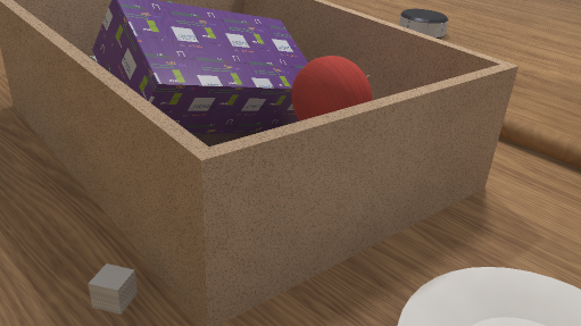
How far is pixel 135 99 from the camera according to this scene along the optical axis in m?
0.33

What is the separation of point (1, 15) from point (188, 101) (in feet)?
0.72

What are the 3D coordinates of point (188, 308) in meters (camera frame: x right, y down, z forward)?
(-0.065, 0.093, 0.344)

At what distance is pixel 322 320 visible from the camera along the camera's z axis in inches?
13.38

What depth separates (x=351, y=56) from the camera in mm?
577

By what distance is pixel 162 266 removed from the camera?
1.185 feet

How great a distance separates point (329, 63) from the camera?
1.365ft

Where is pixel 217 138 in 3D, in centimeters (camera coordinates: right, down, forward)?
(-7.3, -2.5, 55.0)

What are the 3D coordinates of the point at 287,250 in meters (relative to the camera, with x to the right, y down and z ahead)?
(-0.002, 0.057, 0.345)

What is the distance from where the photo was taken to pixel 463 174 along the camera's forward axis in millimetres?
457

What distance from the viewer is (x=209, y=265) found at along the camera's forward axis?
0.30 metres

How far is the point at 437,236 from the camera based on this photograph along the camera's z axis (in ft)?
1.39

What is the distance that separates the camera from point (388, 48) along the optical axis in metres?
0.53
